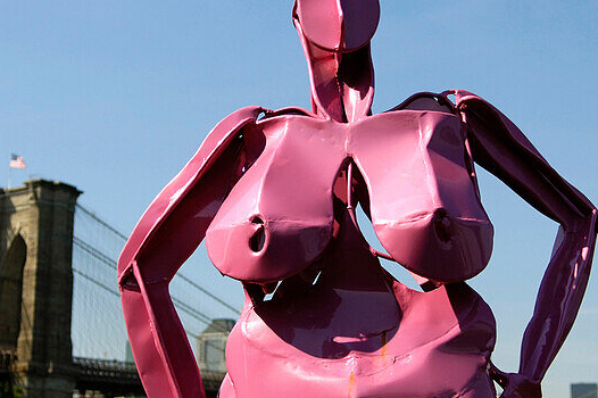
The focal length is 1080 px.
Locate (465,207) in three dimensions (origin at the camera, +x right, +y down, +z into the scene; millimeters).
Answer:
(509, 27, 3297)

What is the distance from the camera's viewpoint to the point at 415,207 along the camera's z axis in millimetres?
3239

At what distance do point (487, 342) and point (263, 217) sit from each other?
2.60 ft

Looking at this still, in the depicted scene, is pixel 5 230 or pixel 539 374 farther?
pixel 5 230

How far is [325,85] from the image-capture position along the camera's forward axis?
3795 millimetres

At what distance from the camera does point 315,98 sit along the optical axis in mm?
3761

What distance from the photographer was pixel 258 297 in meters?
3.43

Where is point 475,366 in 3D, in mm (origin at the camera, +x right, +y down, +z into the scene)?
(537, 509, 3249)

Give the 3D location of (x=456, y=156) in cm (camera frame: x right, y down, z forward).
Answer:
(51, -14, 351)

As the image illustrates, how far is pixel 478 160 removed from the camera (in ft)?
12.5

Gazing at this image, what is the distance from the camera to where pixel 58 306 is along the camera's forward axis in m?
36.8

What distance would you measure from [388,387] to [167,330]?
0.83 m

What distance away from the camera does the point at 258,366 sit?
329 centimetres

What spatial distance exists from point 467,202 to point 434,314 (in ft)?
1.17

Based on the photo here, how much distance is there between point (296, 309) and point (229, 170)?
585 millimetres

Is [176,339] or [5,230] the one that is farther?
[5,230]

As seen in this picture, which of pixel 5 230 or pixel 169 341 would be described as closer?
pixel 169 341

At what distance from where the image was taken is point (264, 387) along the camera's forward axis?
326 centimetres

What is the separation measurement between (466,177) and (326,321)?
25.0 inches

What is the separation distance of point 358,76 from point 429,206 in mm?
765

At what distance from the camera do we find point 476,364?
3.26 m
